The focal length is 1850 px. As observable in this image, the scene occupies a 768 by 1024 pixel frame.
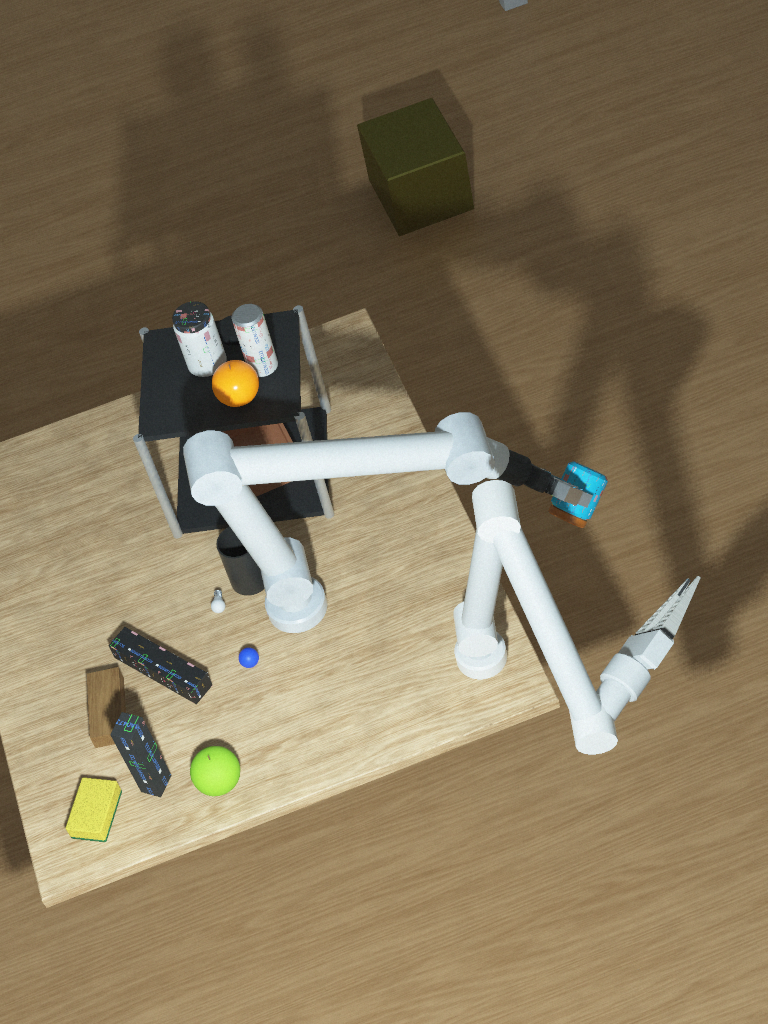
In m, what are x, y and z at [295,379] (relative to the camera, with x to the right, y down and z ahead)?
(-0.151, -0.226, 3.152)

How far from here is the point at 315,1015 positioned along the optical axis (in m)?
3.581

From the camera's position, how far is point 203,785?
9.683ft

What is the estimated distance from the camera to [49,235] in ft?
16.673

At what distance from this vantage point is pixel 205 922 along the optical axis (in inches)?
147.22

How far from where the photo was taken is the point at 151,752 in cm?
294.6

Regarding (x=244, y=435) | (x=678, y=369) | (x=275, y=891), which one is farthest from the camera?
(x=678, y=369)

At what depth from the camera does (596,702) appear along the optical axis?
9.256 feet

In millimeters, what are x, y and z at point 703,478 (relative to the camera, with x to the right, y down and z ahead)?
(730, -77, 4219)

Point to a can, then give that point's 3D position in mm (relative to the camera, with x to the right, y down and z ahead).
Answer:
(255, 339), at (-215, -289, 3090)

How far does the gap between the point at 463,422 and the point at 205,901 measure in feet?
4.354

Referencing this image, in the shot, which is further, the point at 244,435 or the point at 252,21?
the point at 252,21

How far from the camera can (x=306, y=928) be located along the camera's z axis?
3.696 m

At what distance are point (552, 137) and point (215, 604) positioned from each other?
2.271 meters

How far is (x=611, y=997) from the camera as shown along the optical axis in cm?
350.8

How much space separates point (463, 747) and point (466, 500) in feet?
2.159

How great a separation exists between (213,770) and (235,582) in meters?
0.394

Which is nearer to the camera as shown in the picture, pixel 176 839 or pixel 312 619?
pixel 176 839

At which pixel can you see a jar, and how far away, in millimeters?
(198, 338), 3108 millimeters
